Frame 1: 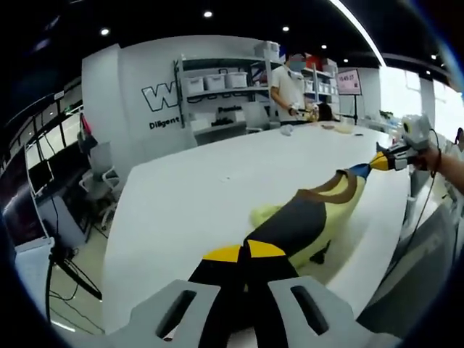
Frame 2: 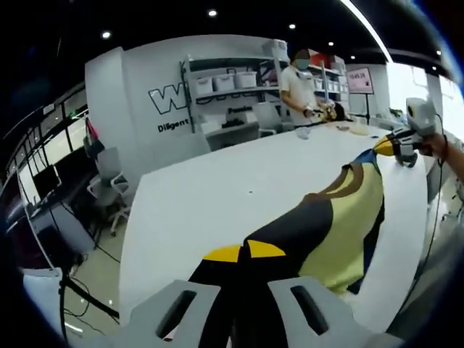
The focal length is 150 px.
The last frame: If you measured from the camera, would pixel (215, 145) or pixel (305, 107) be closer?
pixel (305, 107)
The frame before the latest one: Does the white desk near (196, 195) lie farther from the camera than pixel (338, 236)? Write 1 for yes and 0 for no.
1
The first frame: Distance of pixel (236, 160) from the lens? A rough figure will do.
76 centimetres
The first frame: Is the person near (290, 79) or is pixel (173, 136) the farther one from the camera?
the person near (290, 79)
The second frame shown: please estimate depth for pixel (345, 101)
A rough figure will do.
336 centimetres
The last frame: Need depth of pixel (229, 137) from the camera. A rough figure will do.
266 centimetres
